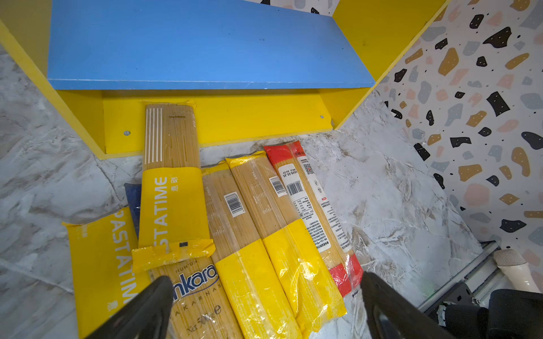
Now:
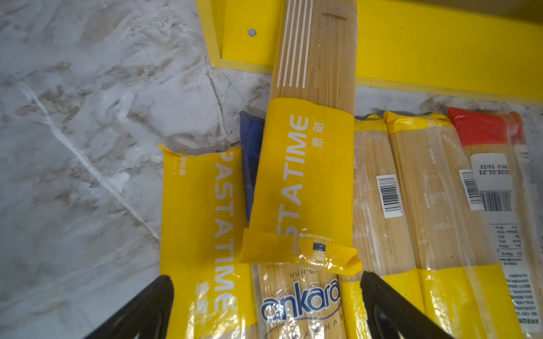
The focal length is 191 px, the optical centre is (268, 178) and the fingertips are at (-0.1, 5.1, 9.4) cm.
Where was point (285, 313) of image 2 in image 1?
[175, 295]
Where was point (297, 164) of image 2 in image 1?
[162, 204]
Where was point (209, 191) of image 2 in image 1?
[108, 240]
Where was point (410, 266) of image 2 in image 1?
[254, 239]
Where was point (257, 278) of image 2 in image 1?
[154, 282]
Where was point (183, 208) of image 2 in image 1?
[89, 258]
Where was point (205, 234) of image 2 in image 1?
[110, 269]
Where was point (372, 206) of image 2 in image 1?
[224, 213]
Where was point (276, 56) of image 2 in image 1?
[143, 145]
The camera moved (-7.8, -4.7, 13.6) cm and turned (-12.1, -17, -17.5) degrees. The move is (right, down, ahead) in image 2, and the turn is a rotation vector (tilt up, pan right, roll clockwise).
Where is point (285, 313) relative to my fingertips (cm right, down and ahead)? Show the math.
Match in image 1: (175, 295)
Lens distortion: small
Corrected for the turn = (175, 295) rotated by (12.1, 17, 17.5) degrees = (223, 218)
Disparity in y = 218 - 313 = -95 px
Pixels from centre = 218 - 178 = 40 px
Depth = (focal length × move down - pixels from centre × move ahead) / disparity = (191 × (-4.7) - 40 × 13.6) / (-95) = (-897.7 - 544) / (-95) = -1441.7 / (-95) = 15.2 cm
Right of the camera ≈ 1.4 cm
Down from the camera ≈ 10.0 cm
Offset = (right, down, depth) - fingertips = (1.4, 10.0, 15.2) - (-0.1, 5.1, 9.4) = (1.5, 4.9, 5.8) cm
If I closed now, would that point be between the fingertips? no
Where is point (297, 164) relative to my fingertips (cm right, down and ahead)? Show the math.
Match in image 1: (162, 204)
Lens distortion: small
Corrected for the turn = (162, 204) rotated by (12.1, 17, 17.5) degrees = (229, 141)
Disparity in x = 229 - 297 = -68 px
Pixels from centre = 229 - 268 = -39 px
Depth = (focal length × move right - pixels from centre × move ahead) / disparity = (191 × (-7.8) - (-39) × 13.6) / (-68) = (-1489.8 - (-530.4)) / (-68) = -959.4 / (-68) = 14.1 cm
Right of the camera = (x - centre x) × depth / focal length = (297 - 268) × 14.1 / 191 = 2.1 cm
Down from the camera = (y - centre y) × depth / focal length = (164 - 178) × 14.1 / 191 = -1.0 cm
Offset = (right, down, depth) - fingertips = (2.1, -1.0, 14.1) - (-0.1, 5.1, 9.4) = (2.2, -6.1, 4.7) cm
If I closed now, would that point be between the fingertips? no
